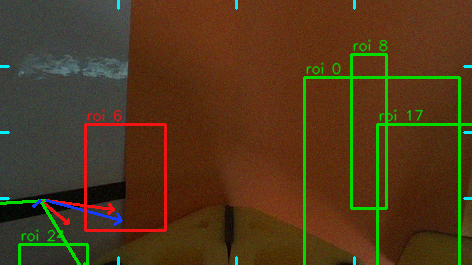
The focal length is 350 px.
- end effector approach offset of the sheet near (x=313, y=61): 0.025 meters.
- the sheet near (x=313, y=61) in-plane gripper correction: 0.024 meters to the right and 0.038 meters up.
